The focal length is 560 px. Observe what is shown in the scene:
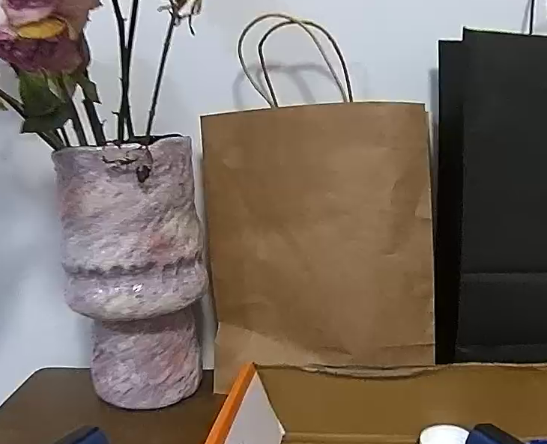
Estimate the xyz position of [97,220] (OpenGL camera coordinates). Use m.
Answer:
(-0.142, 0.003, -0.437)

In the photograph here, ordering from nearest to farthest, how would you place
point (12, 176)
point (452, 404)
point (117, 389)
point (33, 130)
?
point (452, 404)
point (33, 130)
point (117, 389)
point (12, 176)

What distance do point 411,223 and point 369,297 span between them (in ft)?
0.245

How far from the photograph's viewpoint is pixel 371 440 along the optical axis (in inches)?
16.12

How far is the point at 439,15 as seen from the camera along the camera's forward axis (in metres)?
0.505

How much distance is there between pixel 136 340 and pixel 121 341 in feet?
0.044

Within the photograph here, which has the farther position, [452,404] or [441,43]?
[441,43]

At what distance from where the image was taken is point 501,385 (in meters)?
0.388

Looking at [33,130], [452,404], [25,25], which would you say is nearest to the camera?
[25,25]

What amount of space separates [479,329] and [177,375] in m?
0.270

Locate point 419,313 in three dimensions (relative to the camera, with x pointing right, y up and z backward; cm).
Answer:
(12.9, -7.9, -47.9)

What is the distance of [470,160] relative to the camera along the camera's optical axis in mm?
421

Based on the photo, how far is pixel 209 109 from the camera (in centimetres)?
54.3

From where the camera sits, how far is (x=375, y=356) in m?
0.480

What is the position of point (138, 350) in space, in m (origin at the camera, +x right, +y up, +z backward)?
(-0.119, -0.110, -0.472)

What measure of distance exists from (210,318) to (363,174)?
0.210 m

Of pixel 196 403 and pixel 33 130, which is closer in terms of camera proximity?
pixel 33 130

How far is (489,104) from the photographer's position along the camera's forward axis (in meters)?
0.415

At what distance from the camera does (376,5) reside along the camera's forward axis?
50.9cm

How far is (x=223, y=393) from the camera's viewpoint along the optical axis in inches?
19.93

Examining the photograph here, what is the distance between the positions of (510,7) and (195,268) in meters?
0.398

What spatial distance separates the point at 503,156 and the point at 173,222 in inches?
10.81

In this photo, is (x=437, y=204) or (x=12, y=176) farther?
(x=12, y=176)
